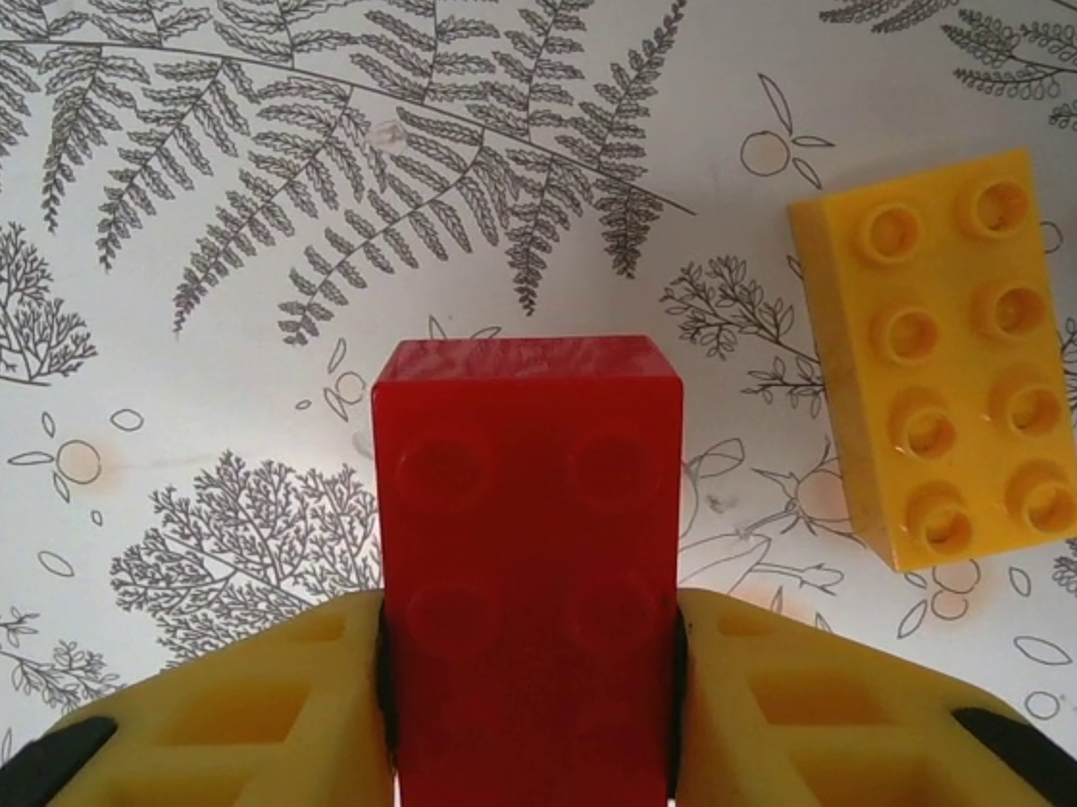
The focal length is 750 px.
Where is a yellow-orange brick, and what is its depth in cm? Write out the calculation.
Location: (949, 366)
Edge pixels: (907, 178), (984, 556)
Span in the image = √((984 − 907)² + (556 − 178)²) = 386 px
True span ≈ 6.3 cm
Distance from the camera = focal length × true span ÷ span in the image = 750 × 6.3 ÷ 386 = 12.2 cm
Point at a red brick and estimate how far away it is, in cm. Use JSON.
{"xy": [531, 519], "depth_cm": 8.0}
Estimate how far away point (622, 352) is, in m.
0.090
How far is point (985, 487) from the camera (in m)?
0.119
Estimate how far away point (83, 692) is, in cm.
15.5
